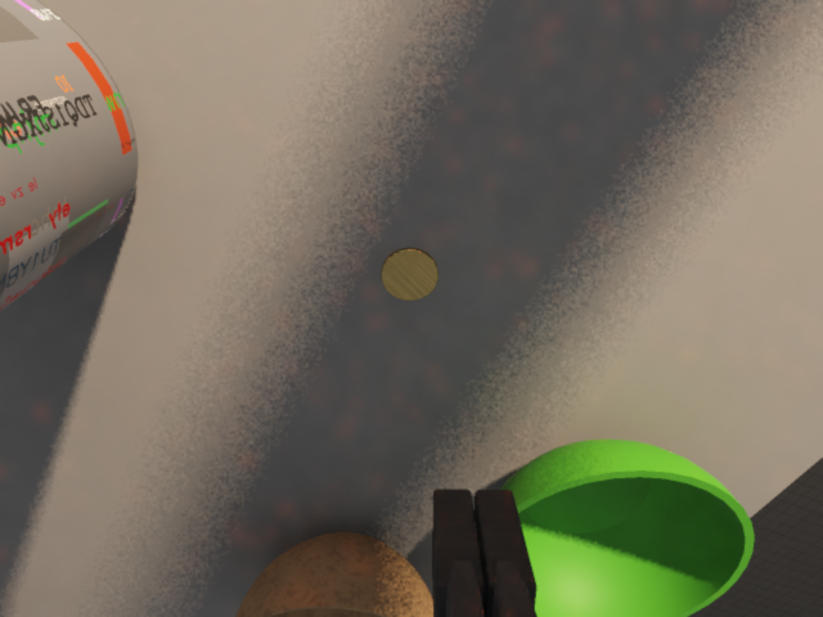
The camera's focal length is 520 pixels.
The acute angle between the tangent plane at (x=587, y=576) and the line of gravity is 34°.
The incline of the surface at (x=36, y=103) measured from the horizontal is 90°.
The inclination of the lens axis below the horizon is 59°.
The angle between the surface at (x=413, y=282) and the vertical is 90°.
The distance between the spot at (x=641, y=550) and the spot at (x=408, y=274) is 6.4 inches.
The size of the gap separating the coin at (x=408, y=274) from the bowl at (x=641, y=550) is 2.9 inches.
